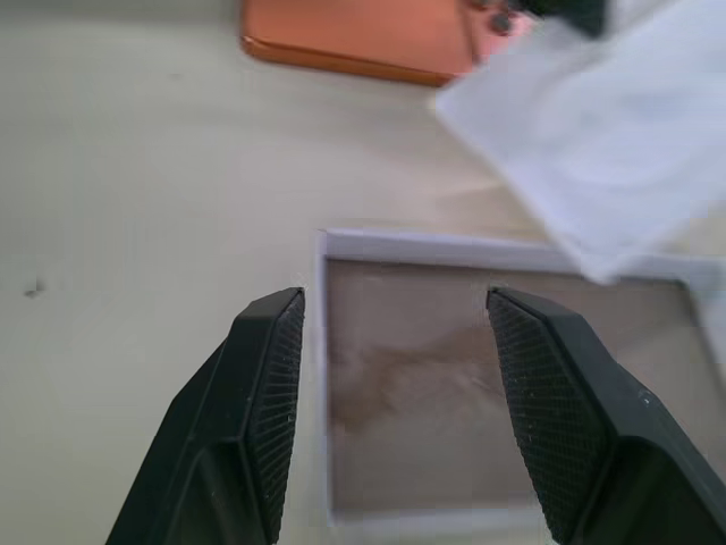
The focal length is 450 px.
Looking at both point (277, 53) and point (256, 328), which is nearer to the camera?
point (256, 328)

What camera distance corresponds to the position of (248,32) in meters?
0.206

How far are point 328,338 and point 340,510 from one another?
0.177 feet

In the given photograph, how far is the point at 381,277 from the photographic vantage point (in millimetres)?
172

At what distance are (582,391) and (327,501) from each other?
0.097 metres

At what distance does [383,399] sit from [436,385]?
0.020 metres

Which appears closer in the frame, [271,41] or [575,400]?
[575,400]

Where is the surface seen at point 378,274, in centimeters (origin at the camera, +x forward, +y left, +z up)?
(17.3, -0.8, -0.1)

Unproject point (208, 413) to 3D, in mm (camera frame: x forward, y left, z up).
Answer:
(61, 20, -19)

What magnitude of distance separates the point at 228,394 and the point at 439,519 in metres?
0.103

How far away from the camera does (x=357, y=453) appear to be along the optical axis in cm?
14.2

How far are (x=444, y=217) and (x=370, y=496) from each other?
0.112m

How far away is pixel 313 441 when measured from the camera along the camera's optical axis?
141 mm

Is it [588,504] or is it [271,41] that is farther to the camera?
[271,41]

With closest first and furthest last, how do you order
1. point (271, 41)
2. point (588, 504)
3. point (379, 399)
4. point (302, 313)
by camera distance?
point (588, 504) → point (302, 313) → point (379, 399) → point (271, 41)

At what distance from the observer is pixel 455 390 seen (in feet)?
0.520

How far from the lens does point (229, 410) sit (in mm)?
61

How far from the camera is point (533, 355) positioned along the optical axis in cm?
7.7

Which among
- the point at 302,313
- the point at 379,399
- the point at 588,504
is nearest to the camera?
the point at 588,504

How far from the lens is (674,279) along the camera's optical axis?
0.675 feet

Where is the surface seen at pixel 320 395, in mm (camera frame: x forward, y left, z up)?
(148, 12, -41)

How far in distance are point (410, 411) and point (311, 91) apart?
15.0 cm

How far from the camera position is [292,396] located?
0.080 m
